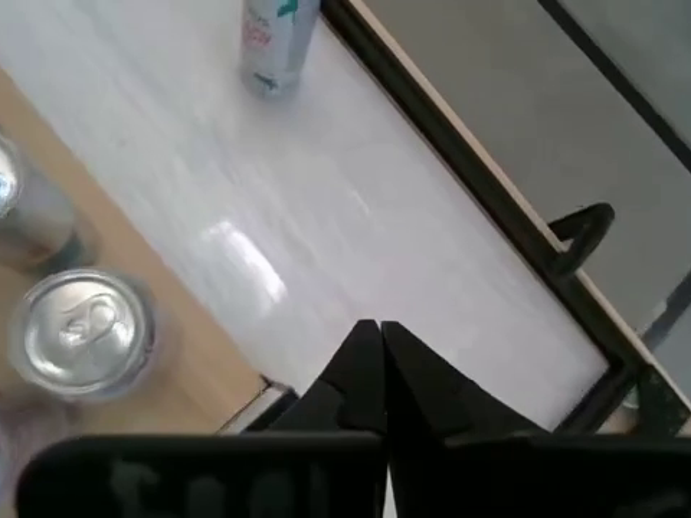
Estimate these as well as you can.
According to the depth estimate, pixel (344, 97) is 45.0 centimeters from the camera.
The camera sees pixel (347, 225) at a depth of 42.1 centimeters.
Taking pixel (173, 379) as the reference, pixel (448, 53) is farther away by 100.3 centimeters.
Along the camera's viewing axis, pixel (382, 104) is 45.8 centimeters out.
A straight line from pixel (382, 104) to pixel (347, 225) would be 13.1 centimeters long.
